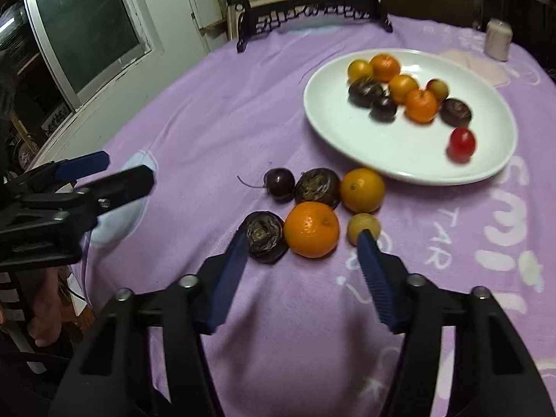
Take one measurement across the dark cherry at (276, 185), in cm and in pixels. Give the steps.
Actual size ≈ 2.7 cm
Opposite edges: (263, 185), (295, 185)
Size in pixels = 295 − 263 = 32 px
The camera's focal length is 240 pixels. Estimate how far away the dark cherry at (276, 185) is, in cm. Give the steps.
Depth = focal length × actual size ÷ size in pixels = 240 × 2.7 ÷ 32 = 20.2 cm
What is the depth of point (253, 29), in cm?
54.1
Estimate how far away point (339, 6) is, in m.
0.494
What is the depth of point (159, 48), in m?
1.052
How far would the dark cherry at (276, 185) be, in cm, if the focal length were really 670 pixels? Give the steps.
Depth = focal length × actual size ÷ size in pixels = 670 × 2.7 ÷ 32 = 56.5 cm
